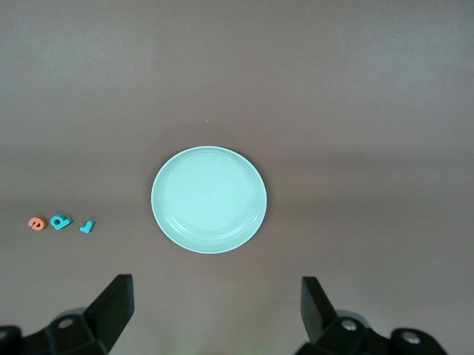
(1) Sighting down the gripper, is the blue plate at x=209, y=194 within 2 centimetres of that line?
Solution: no
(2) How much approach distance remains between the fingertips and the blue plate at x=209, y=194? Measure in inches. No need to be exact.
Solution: around 14 inches
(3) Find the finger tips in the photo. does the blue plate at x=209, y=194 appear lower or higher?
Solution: higher
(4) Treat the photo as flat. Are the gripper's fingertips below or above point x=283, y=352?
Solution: above
